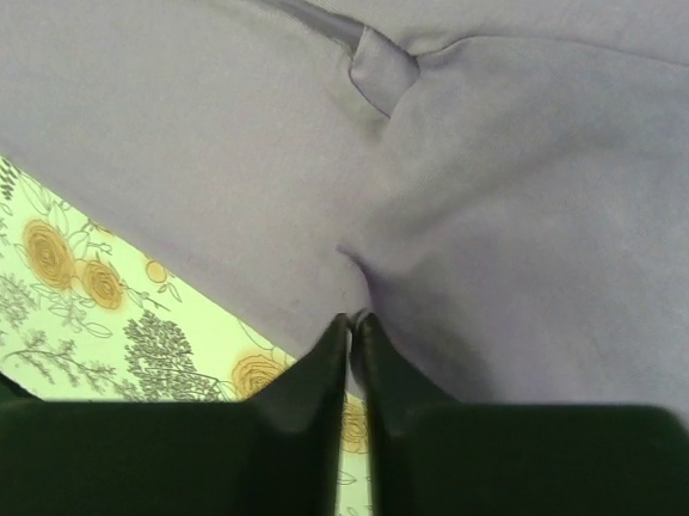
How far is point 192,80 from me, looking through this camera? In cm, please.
18.2cm from the camera.
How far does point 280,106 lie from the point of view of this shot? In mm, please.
The depth is 169mm.
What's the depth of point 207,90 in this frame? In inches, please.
Estimated at 7.1in.
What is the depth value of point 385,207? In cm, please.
Maybe 16.0cm.
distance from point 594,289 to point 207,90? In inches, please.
Approximately 6.0in.
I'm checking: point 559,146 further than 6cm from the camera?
yes
